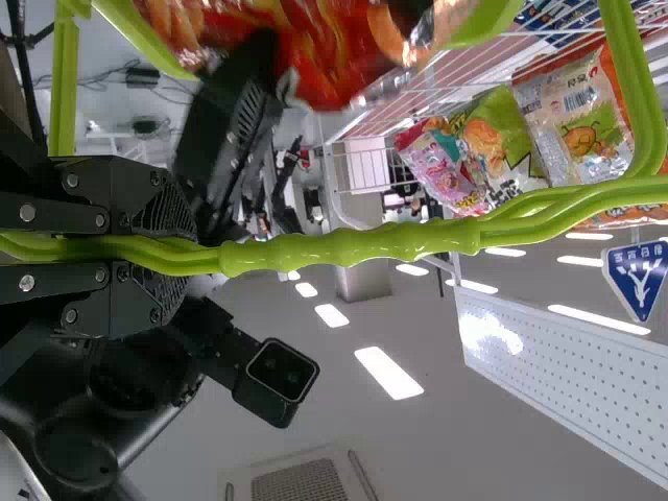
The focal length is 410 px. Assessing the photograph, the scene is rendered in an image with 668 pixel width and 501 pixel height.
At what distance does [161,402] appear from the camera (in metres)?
0.322

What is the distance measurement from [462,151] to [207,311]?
52.2 cm

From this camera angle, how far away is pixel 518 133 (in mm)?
572

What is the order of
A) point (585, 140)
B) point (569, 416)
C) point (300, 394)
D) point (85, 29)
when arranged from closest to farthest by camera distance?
1. point (300, 394)
2. point (585, 140)
3. point (569, 416)
4. point (85, 29)

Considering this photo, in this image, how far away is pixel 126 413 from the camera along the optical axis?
1.078ft

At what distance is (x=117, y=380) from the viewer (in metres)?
0.327

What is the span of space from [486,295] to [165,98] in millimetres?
3062

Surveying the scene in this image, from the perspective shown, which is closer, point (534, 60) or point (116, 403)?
point (116, 403)

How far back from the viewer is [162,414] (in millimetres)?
342

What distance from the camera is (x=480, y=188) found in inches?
26.67

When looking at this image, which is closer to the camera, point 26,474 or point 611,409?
point 26,474

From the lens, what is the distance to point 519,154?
0.577 m

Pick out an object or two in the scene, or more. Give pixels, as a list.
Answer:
- green handles [355,244]

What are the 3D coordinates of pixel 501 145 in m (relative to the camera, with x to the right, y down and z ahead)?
(0.240, -0.144, 0.582)

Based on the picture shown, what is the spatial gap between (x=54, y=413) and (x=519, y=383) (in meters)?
0.714

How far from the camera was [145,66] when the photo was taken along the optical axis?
8.274 ft

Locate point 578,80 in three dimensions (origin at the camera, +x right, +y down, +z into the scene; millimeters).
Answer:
(258, -174, 426)

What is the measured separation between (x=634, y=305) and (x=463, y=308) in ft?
7.070
